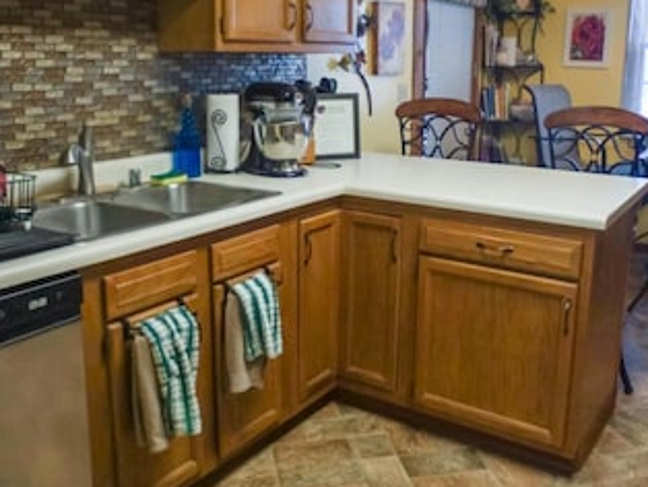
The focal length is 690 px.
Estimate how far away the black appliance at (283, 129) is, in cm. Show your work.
Endpoints: (279, 82), (279, 177)
Real span ≈ 35.6 cm
Span in the image = 177 - 82 = 95 px
Distance from the camera = focal length · real span / span in the image = 690 · 35.6 / 95 = 258.6 cm
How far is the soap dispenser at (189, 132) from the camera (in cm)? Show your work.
Endpoints: (189, 97), (188, 177)
Real span ≈ 29.8 cm
Span in the image = √((189 - 188)² + (177 - 97)²) = 80 px
Distance from the camera = focal length · real span / span in the image = 690 · 29.8 / 80 = 257.0 cm
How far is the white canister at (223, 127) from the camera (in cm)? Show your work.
Endpoints: (222, 92), (223, 172)
Real span ≈ 30.3 cm
Span in the image = √((223 - 222)² + (172 - 92)²) = 80 px
Distance from the camera = focal length · real span / span in the image = 690 · 30.3 / 80 = 261.3 cm
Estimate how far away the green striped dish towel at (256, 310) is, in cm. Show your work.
Endpoints: (252, 273), (271, 359)
Real span ≈ 26.5 cm
Span in the image = √((271 - 252)² + (359 - 273)²) = 88 px
Distance from the camera = focal length · real span / span in the image = 690 · 26.5 / 88 = 207.8 cm
